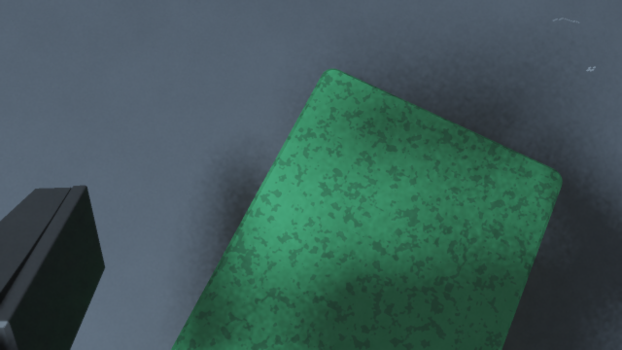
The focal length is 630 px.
Quick one: depth of the sponge at pixel x=378, y=234? [metres] Just the number.
0.165
How far back from the lens is the spot at pixel x=354, y=175? [metres] Just the number.
0.170
Depth to the spot at pixel x=449, y=187, please. [metres] Just the number.
0.171
Is the spot at pixel x=135, y=142 further away from the camera than the spot at pixel x=372, y=221? True or false?
true
Find the depth of the spot at pixel x=232, y=332. [metres] Just the number.
0.155
what is distance of the spot at pixel x=77, y=59 to the camera
[metres] Just the number.
0.210
